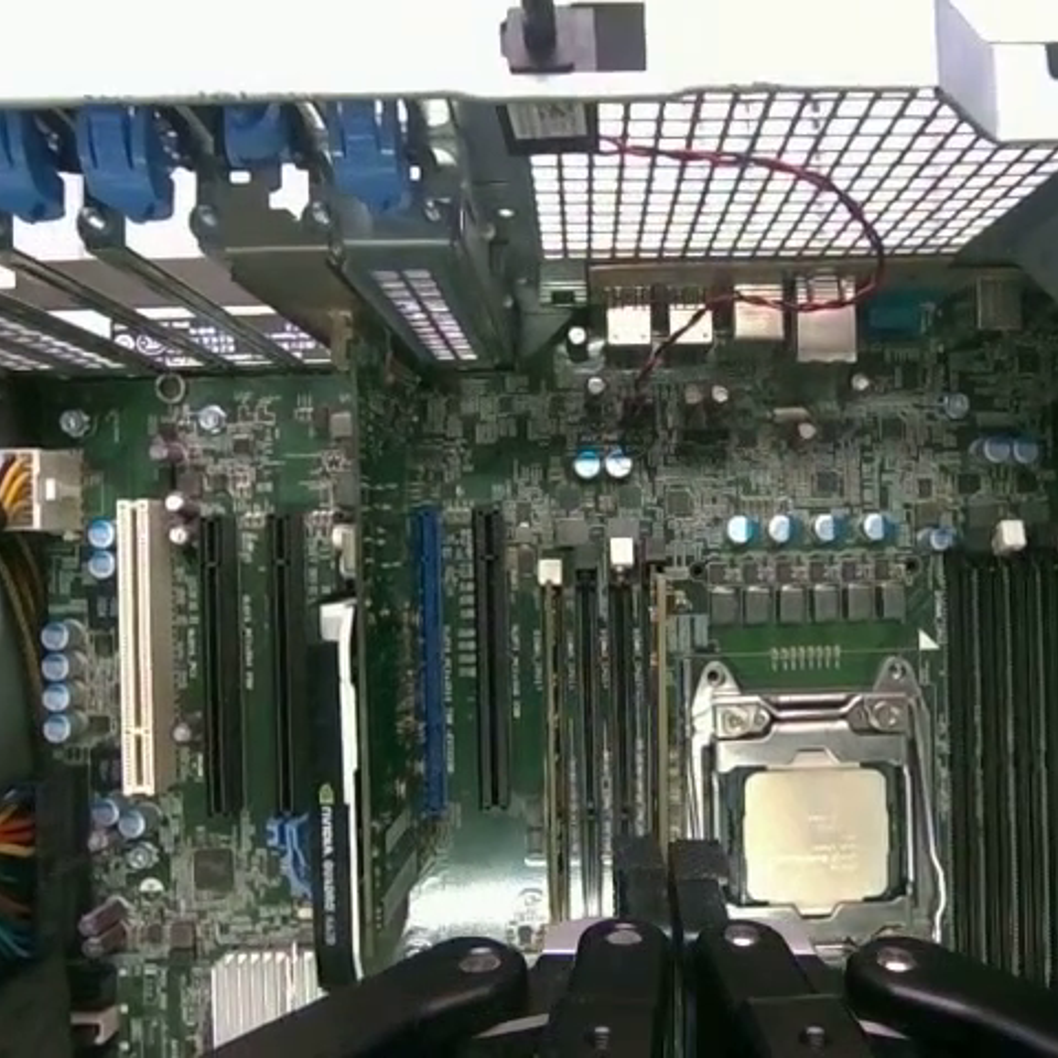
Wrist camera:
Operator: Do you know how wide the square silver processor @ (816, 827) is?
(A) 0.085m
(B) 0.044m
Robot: B
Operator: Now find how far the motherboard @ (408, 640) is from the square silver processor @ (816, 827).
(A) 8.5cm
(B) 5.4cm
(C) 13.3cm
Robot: C
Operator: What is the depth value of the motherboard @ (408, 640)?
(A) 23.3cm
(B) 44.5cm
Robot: A
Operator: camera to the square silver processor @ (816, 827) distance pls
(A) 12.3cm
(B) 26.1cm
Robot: B
